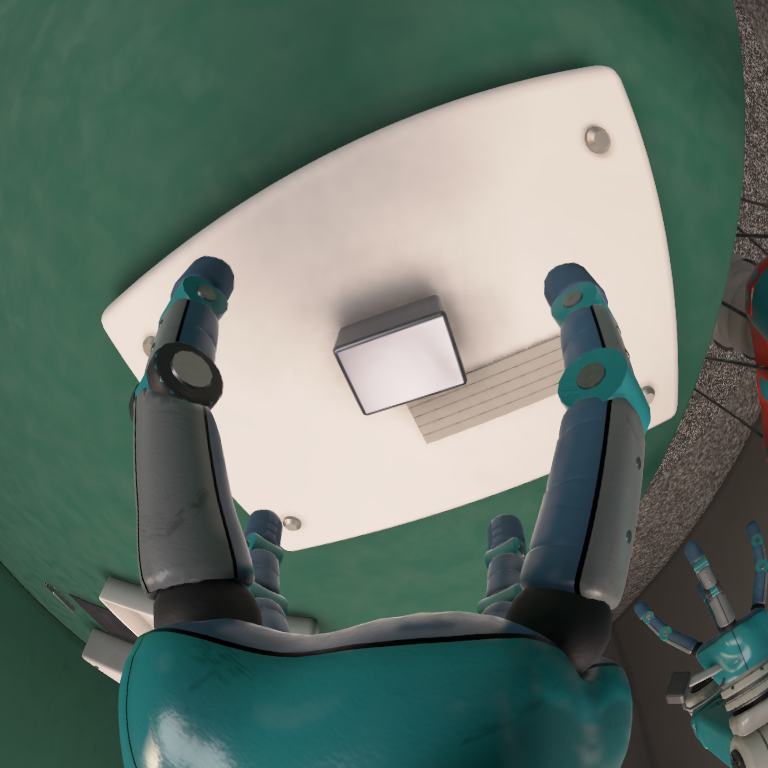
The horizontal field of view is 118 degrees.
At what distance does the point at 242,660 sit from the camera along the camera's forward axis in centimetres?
3.0

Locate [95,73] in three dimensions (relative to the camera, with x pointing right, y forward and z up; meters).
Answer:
(-0.211, 0.145, 0.227)

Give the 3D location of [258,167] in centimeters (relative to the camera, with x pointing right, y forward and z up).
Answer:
(-7.8, 19.6, 13.4)

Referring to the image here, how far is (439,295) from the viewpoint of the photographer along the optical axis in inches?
7.94

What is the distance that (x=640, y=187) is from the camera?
16.2 cm

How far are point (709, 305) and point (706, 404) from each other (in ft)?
4.632

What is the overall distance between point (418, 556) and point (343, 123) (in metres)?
0.395

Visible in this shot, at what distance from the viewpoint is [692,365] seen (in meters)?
0.256

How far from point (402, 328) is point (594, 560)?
0.148 meters

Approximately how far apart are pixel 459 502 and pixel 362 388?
0.145 metres

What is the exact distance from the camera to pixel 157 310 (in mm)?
206

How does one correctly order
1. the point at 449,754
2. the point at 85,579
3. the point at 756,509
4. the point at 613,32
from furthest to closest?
the point at 756,509 → the point at 85,579 → the point at 613,32 → the point at 449,754

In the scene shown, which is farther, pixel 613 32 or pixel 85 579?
pixel 85 579

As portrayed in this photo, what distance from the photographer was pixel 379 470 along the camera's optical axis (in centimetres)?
26.5

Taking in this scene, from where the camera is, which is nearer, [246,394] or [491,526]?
[491,526]

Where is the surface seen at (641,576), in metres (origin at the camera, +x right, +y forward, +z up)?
(1.667, 1.796, -1.246)

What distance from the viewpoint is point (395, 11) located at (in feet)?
0.474

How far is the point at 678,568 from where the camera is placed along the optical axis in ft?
5.299

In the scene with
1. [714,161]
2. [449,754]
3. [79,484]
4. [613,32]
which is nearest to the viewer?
[449,754]

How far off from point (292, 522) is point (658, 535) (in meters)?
2.176

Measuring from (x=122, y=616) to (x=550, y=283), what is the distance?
776 mm

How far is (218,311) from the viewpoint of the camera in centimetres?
8.1

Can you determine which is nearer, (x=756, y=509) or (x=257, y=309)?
(x=257, y=309)
